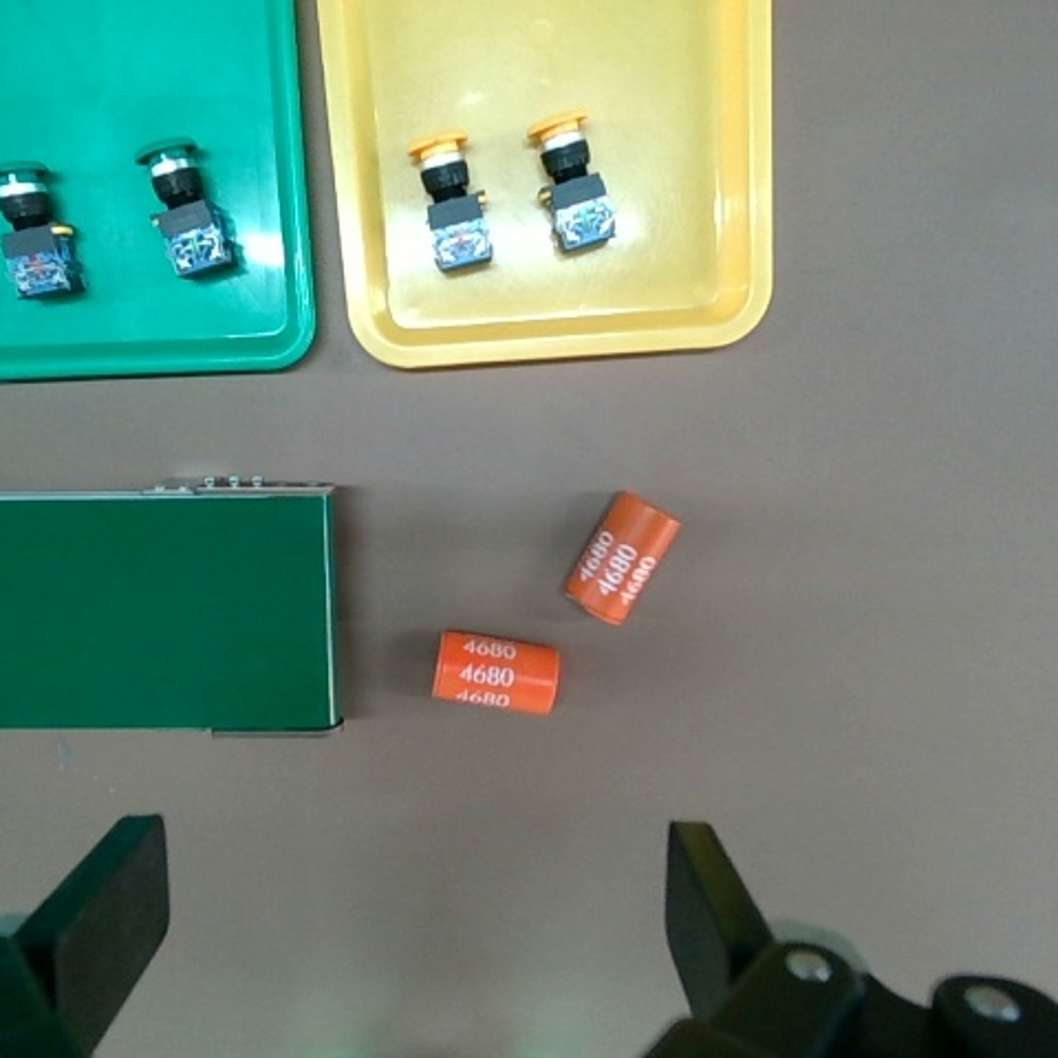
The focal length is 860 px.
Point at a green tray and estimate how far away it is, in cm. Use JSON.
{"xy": [62, 82], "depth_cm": 52.9}
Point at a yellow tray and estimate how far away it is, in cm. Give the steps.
Pixel: (668, 76)
Endpoints: (336, 184), (770, 184)
Size in pixels = 770 - 336 = 434 px
Real size ≈ 26.7 cm
Depth = focal length × real size / size in pixels = 860 × 26.7 / 434 = 52.9 cm
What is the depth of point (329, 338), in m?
0.56
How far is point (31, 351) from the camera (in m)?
0.56
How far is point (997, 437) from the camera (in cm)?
57.2
